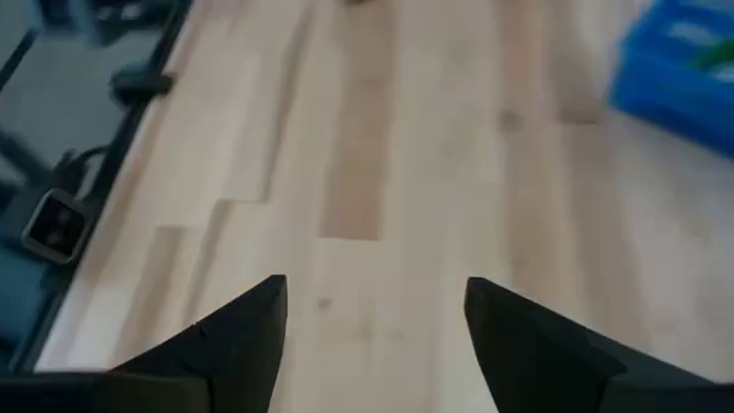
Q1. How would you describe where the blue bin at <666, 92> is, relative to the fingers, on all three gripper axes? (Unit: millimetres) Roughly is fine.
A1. 219mm right, then 45mm up, then 200mm forward

